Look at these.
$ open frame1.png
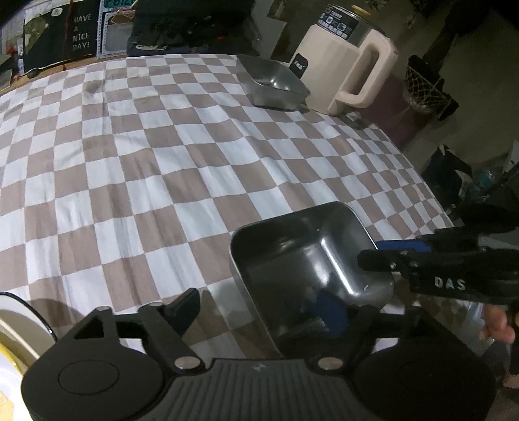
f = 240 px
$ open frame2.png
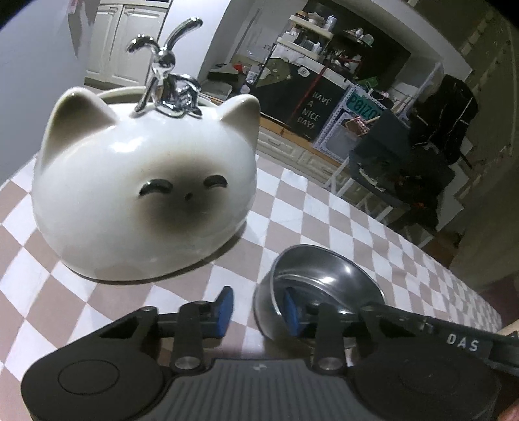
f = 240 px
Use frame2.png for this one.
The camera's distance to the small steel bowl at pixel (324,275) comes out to 21.4 cm.
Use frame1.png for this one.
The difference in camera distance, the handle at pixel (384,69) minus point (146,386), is 23.1 cm.
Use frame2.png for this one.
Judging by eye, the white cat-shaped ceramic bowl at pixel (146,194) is 12.2 cm from the camera.
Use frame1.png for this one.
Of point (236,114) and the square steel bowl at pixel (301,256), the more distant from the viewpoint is point (236,114).
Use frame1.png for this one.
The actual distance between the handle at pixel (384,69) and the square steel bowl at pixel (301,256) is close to 33.0 cm.
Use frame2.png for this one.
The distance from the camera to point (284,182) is 33.0 cm.
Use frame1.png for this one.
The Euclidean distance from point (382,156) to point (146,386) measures 49.5 cm.
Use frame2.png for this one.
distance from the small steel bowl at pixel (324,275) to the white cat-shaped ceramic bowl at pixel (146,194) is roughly 16.4 cm
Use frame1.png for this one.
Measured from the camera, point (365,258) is 19.1 cm away.
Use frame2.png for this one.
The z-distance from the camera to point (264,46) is 158.1 cm.
